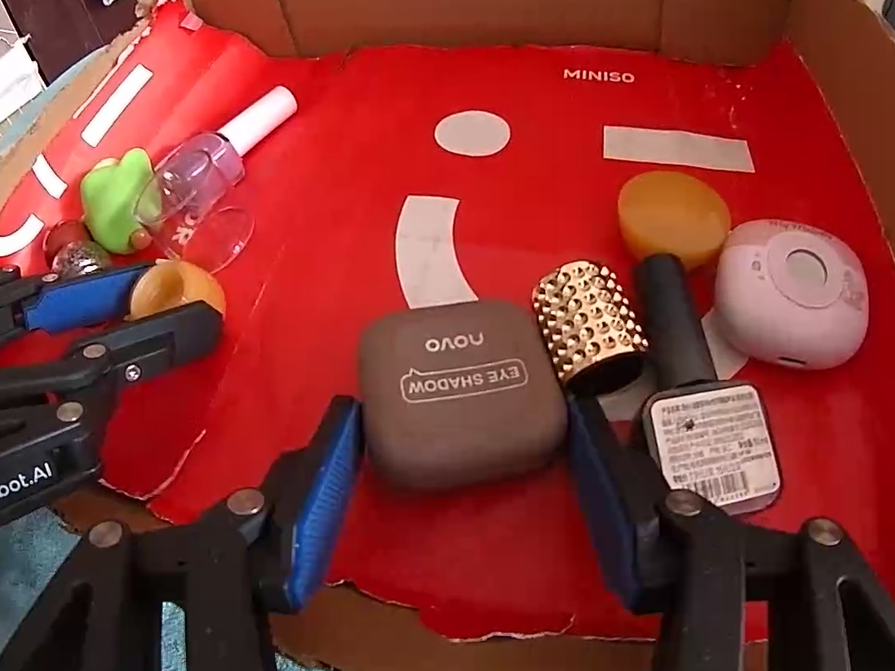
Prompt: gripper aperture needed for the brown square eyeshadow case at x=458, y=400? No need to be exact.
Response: That'd be about 5 centimetres.

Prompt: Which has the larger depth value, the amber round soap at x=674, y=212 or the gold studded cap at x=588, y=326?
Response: The amber round soap is the more distant one.

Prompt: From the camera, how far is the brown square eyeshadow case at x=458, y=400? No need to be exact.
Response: Close to 11 centimetres.

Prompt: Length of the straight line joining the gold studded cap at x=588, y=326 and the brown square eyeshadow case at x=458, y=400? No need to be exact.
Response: Looks like 4 centimetres.

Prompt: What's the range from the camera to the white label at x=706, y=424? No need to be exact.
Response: The depth is 10 centimetres.

